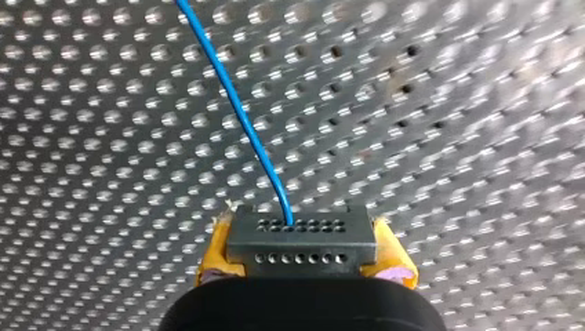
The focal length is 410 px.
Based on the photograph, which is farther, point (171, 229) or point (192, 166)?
point (171, 229)

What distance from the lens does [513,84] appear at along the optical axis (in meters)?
0.215

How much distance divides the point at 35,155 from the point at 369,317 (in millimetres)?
302

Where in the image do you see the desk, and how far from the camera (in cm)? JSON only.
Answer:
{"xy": [447, 104], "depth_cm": 22.6}

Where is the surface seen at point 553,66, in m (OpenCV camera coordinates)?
(0.129, -0.055, 0.208)

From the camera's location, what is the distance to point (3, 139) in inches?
11.62

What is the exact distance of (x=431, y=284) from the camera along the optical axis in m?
0.283

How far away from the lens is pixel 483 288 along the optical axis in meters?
0.277

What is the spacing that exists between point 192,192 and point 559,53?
0.228 metres

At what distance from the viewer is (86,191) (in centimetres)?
30.2

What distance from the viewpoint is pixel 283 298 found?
3.14 inches

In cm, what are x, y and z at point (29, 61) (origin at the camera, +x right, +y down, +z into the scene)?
(-16.7, -7.3, 26.3)

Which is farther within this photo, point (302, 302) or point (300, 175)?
point (300, 175)

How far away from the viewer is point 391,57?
0.220 metres

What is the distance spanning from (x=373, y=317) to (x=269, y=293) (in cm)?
2.0

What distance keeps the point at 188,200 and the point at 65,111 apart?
9.8 centimetres

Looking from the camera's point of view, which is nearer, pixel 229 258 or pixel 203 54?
pixel 229 258

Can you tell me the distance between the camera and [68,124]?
27.9cm
